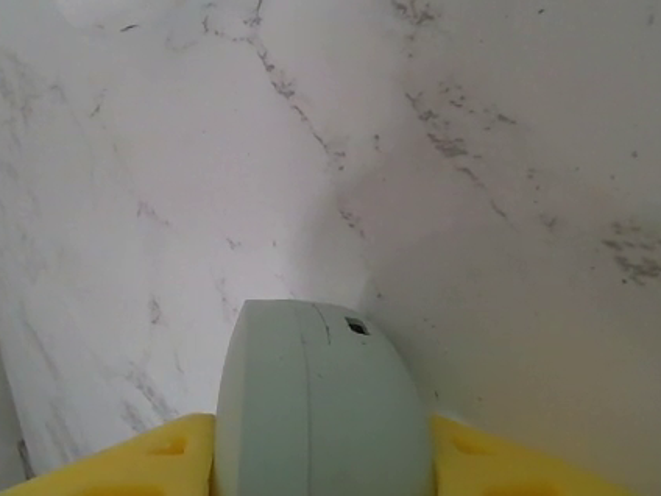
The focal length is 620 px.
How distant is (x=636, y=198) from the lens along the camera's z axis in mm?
70

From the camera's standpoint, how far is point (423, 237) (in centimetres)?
9.8

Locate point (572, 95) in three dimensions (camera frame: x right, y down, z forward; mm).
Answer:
(28, -18, 72)

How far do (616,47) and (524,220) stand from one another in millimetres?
25

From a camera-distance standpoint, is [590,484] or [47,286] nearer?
[590,484]

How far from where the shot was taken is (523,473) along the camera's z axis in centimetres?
7.5

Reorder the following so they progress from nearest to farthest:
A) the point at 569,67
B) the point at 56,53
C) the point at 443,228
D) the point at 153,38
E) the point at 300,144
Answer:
the point at 569,67
the point at 443,228
the point at 300,144
the point at 153,38
the point at 56,53

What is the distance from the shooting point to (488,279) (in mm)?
90

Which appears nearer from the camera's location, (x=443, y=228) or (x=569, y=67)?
(x=569, y=67)

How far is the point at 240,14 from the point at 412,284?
0.211 ft

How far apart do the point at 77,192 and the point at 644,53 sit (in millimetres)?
227

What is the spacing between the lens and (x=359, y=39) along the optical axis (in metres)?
0.10

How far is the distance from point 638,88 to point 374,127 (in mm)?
43

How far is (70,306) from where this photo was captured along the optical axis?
0.31m

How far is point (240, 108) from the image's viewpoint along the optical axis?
13.0 cm

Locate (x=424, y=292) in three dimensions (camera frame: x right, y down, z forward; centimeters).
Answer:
(1.5, 0.7, 10.1)

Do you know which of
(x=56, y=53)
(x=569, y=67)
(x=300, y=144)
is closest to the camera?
(x=569, y=67)

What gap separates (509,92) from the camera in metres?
0.08

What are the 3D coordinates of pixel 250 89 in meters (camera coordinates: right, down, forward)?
(-0.017, -0.033, 0.126)

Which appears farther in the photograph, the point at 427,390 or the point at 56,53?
the point at 56,53

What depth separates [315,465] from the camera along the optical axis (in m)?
0.07

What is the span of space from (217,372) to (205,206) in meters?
0.05
